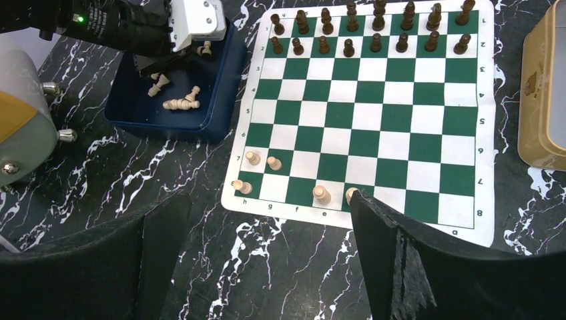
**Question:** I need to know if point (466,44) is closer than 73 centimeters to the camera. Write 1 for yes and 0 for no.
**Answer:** 1

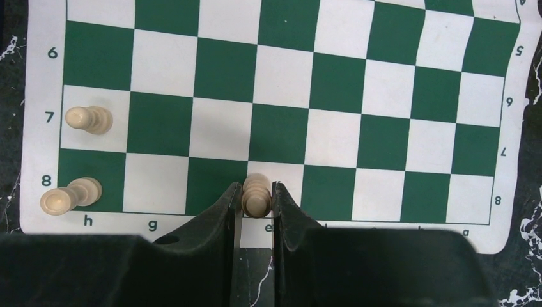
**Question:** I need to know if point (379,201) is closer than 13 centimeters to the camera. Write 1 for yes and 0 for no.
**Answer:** 0

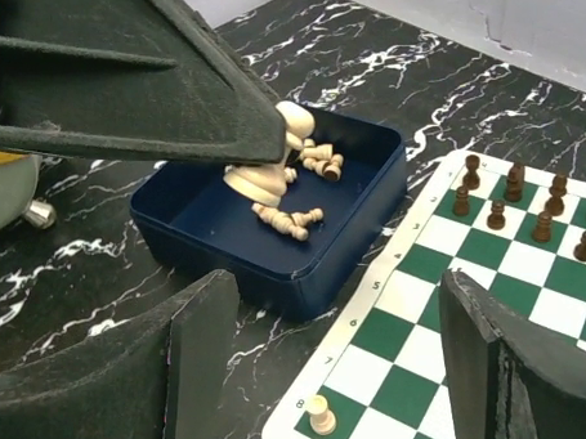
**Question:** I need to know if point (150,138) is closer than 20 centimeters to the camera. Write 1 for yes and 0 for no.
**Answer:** 1

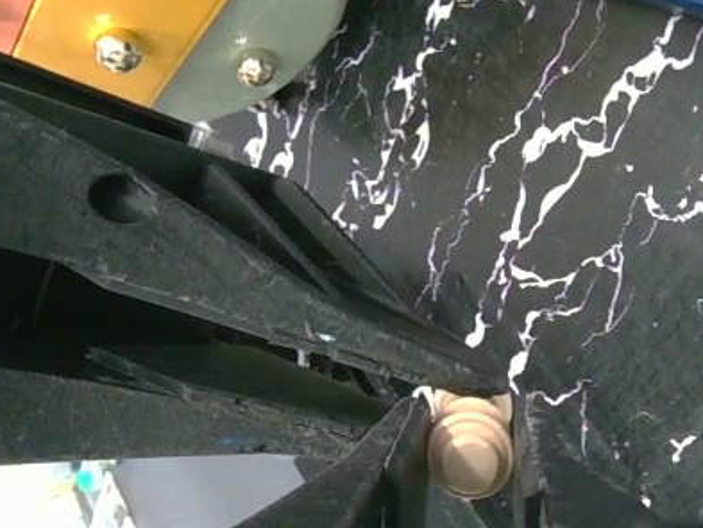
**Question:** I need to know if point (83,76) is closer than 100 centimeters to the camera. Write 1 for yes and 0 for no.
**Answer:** 1

